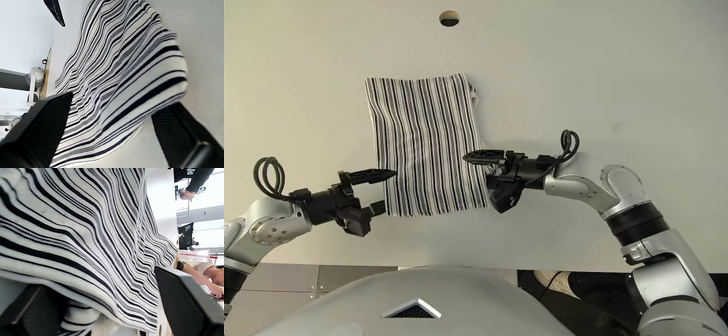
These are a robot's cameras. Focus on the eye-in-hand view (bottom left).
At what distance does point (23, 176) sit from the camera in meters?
0.077

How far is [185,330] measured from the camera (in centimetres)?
6.1

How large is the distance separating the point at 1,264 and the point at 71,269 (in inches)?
1.32

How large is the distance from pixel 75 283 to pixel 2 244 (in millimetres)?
41

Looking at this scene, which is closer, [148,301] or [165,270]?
[165,270]

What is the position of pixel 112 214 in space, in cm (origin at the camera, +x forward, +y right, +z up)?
(12.8, 0.1, 3.8)

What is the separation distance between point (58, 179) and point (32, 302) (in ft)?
0.261

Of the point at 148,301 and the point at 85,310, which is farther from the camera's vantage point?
the point at 148,301

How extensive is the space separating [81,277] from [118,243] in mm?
72

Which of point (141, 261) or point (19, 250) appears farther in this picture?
point (141, 261)

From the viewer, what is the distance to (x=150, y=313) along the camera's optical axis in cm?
19.0

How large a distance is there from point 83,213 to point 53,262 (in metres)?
0.043

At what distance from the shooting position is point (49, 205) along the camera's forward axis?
0.082 metres

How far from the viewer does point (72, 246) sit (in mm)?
77

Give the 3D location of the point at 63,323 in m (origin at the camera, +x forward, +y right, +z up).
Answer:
(0.072, -0.030, -0.043)

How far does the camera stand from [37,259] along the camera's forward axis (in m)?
0.066

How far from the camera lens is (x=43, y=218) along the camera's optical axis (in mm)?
77

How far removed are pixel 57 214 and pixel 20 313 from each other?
0.197ft

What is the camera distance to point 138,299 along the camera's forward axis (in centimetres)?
16.7

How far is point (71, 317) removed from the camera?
7.3cm

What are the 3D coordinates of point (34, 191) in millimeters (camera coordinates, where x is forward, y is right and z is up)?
(80, -48, 37)
